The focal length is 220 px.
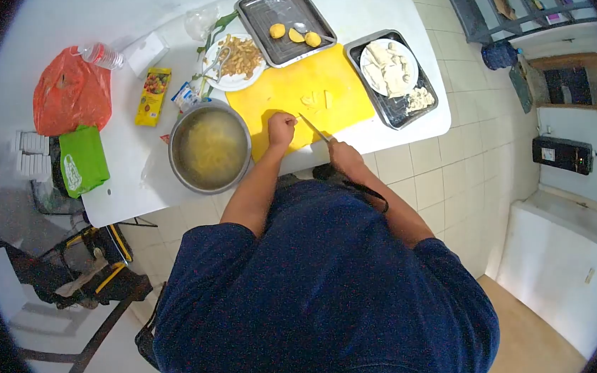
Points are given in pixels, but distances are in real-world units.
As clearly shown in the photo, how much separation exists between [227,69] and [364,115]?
1.627ft

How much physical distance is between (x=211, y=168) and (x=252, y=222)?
38.9cm

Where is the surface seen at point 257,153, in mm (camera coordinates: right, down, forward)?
(-136, -108, 713)

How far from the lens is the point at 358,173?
0.538 m

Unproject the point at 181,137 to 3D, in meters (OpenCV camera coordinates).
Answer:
(-0.381, -0.157, 0.626)

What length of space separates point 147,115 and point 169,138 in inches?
6.46

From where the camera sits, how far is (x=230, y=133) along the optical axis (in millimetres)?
675

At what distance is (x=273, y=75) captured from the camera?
25.29 inches

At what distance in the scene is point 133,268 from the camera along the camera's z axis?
1487mm

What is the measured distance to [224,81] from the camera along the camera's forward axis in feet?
2.124

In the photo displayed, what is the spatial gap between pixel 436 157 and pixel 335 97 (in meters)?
1.297

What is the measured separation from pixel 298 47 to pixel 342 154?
412 millimetres

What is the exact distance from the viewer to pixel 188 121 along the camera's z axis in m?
0.623

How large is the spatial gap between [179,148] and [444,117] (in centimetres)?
99.4

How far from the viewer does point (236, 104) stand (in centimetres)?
66.8

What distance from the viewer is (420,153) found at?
4.888 feet

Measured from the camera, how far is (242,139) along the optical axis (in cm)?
68.9

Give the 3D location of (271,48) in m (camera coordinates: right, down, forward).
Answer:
(-0.095, -0.461, 0.627)
